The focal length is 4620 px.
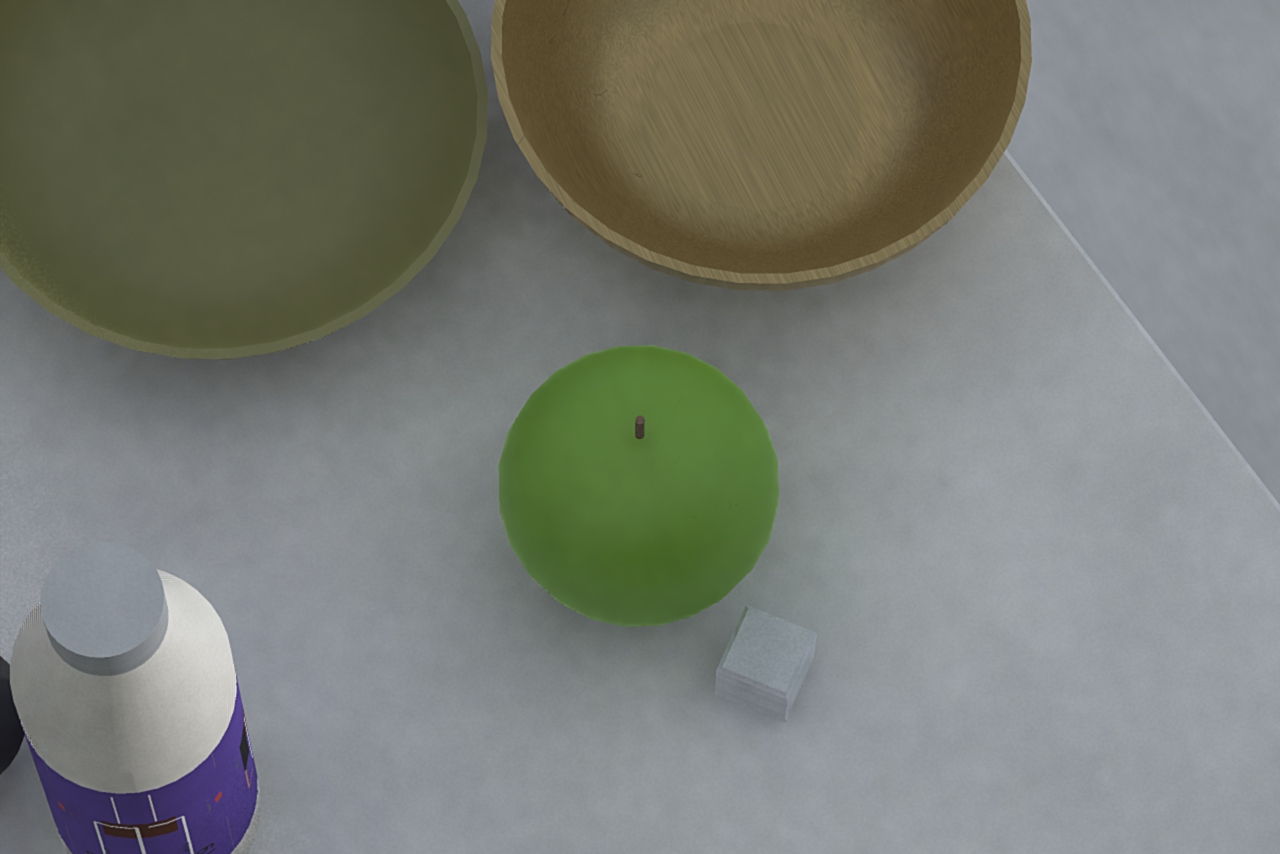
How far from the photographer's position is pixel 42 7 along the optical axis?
133.3 cm

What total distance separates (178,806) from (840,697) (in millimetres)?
198

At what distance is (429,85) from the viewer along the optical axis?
4.362ft

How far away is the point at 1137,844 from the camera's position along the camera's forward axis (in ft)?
4.133

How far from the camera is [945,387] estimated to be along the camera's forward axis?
131.3 centimetres

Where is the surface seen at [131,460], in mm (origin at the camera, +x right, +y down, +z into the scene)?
(-143, 9, 1302)

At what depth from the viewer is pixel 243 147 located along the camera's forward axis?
1337mm

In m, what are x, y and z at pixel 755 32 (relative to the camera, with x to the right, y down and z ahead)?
(0.034, -0.116, 1.353)

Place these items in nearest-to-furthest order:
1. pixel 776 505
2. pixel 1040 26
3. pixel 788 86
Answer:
1. pixel 776 505
2. pixel 788 86
3. pixel 1040 26

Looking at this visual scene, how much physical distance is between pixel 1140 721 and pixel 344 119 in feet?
0.949

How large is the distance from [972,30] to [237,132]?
0.704ft

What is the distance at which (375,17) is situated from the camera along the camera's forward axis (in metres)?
1.341

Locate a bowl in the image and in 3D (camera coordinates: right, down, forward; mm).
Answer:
(231, 162), at (-118, -76, 1335)

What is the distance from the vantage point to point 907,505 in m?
1.299

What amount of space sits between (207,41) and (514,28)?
0.099 m

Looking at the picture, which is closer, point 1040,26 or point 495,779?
point 495,779

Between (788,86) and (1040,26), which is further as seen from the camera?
(1040,26)

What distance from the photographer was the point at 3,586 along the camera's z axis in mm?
1287
